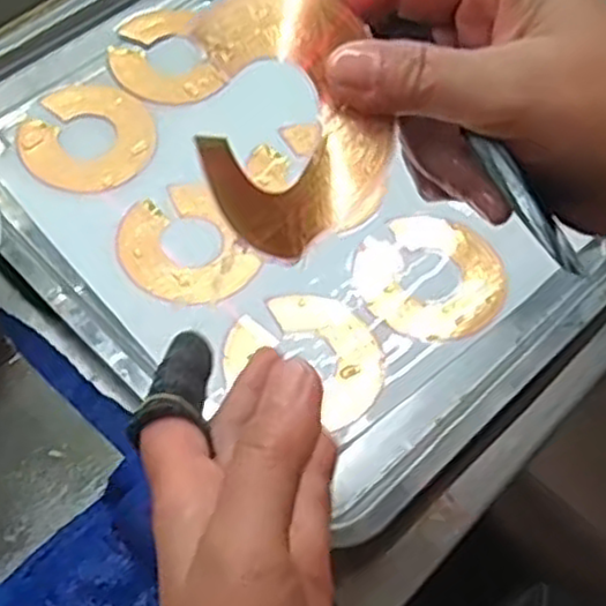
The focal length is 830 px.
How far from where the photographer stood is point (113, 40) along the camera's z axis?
1.810 ft

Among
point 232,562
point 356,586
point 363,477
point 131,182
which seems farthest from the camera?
point 131,182

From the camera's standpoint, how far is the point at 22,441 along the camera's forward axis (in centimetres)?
39.7

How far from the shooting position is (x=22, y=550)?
36.4 cm

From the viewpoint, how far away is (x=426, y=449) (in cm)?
41.4

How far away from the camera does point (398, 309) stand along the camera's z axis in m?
0.461

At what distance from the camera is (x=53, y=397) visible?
0.407 m

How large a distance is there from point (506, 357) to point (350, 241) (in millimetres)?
109

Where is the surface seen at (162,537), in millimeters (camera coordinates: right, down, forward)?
(-42, 70, 240)

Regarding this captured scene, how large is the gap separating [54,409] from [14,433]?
2.3 centimetres

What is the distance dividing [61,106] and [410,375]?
0.276 meters

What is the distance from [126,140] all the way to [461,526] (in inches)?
11.70

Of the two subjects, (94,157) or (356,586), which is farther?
(94,157)

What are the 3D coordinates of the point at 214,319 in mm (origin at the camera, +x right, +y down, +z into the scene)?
(-49, 9, 449)

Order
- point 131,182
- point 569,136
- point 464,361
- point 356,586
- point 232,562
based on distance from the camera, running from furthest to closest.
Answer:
point 131,182 → point 464,361 → point 356,586 → point 569,136 → point 232,562

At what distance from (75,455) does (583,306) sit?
278 mm

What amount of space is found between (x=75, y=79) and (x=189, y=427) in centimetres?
33.9

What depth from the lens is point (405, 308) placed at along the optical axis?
1.515ft

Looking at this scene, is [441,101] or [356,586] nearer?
[441,101]

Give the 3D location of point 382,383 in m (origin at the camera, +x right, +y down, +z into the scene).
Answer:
(0.041, 0.043, 0.436)

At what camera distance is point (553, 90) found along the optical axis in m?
0.241

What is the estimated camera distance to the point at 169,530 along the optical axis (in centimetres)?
24.0

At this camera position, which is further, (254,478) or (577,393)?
(577,393)
